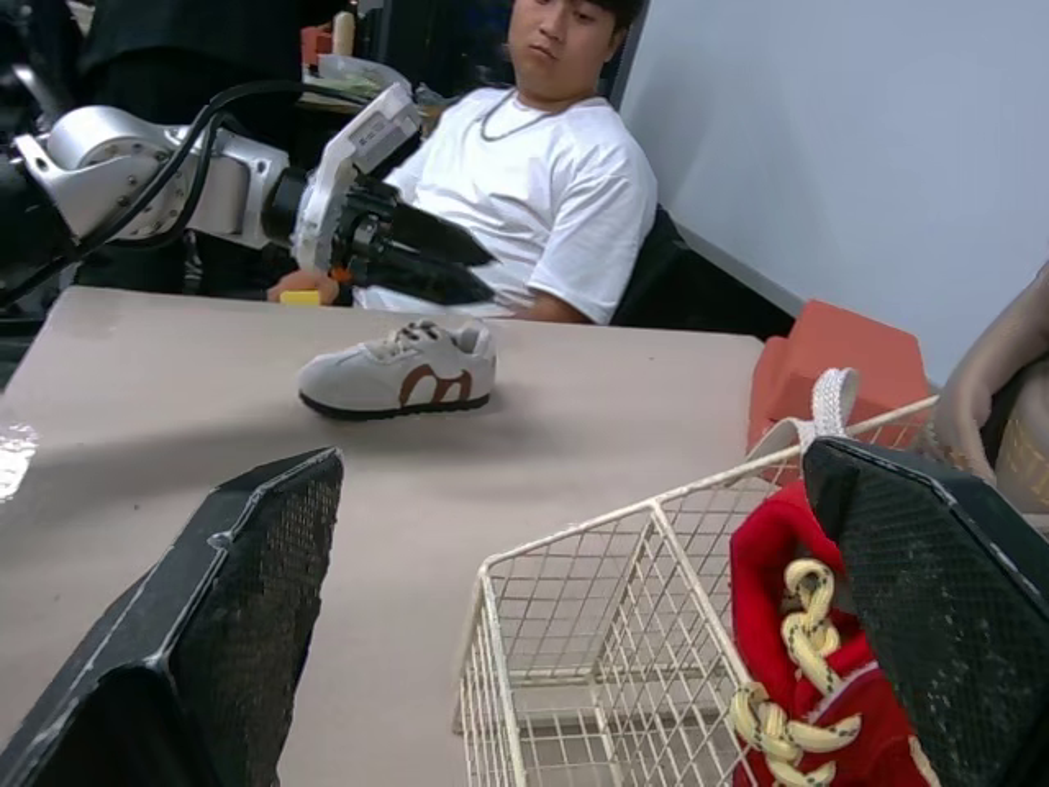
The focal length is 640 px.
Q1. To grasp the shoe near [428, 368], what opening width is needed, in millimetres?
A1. 66 mm

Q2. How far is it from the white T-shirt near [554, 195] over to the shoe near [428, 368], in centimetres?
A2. 51.2 cm

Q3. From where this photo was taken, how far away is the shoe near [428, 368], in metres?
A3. 0.502 m

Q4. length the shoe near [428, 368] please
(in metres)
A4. 0.153 m

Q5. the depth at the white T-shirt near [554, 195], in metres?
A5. 0.919 m

